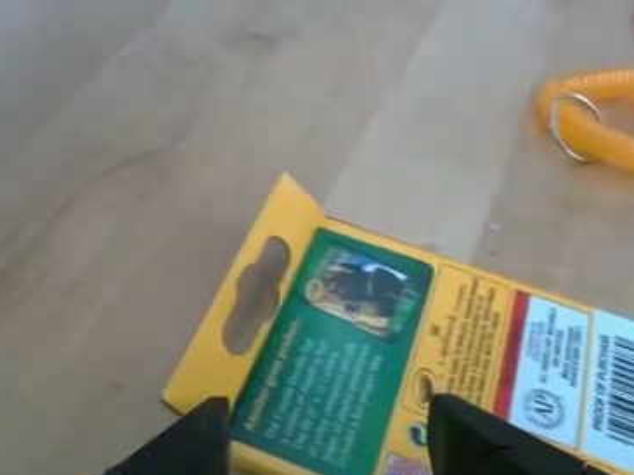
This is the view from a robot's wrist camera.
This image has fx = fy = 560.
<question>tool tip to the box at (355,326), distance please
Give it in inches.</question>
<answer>approximately 1.3 inches</answer>
